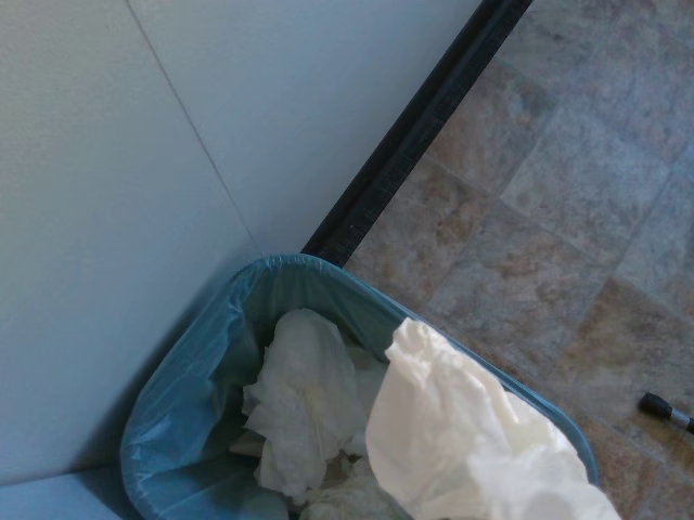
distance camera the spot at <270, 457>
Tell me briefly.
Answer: Approximately 0.719 metres.
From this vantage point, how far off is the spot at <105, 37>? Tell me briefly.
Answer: Looks like 0.273 metres.
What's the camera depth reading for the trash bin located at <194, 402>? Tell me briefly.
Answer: I'd estimate 0.591 metres.
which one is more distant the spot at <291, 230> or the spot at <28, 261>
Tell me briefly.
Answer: the spot at <291, 230>
